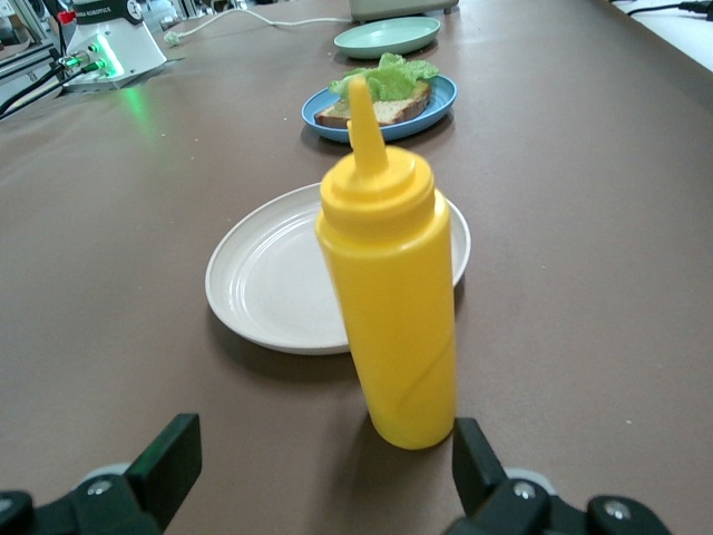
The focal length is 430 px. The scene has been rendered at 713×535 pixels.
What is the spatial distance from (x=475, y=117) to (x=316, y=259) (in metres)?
0.300

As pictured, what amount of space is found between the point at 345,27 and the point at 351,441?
1.008 m

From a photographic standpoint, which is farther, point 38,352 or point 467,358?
point 38,352

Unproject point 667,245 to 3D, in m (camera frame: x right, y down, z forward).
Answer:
(0.221, -0.017, 0.306)

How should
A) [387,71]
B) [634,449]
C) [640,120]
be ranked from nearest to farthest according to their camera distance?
[634,449] → [640,120] → [387,71]

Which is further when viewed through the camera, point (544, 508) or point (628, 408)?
point (628, 408)

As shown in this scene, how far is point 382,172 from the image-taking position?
13.4cm

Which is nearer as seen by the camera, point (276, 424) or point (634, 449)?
point (634, 449)

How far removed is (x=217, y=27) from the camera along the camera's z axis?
4.080ft

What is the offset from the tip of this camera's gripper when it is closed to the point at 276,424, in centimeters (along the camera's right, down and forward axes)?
(-3.7, 3.0, 8.5)

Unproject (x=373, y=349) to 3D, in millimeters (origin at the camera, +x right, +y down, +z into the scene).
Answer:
(6, 31, 170)

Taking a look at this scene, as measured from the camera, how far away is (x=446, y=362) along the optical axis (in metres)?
0.184

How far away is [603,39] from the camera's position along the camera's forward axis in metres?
0.661

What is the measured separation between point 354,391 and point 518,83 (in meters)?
0.507

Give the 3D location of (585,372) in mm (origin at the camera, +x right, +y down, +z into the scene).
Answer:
(127, 58, 241)

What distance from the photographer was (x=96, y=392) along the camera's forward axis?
0.288m

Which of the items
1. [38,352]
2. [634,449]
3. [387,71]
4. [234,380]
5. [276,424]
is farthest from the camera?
[387,71]

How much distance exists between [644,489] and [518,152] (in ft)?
1.090

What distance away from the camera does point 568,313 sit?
275 millimetres

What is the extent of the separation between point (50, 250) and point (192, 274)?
0.189 meters

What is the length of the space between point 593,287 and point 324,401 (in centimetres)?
19.3

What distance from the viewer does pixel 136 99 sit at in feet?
2.670

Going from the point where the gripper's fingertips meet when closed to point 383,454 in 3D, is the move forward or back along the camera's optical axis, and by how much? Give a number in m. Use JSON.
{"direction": "forward", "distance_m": 0.061}

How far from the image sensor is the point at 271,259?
356mm

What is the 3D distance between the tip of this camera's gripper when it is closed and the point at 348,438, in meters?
0.078

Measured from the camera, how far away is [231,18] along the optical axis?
4.316 ft

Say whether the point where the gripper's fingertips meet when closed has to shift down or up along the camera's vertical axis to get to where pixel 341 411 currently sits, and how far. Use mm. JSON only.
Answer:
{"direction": "down", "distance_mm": 22}
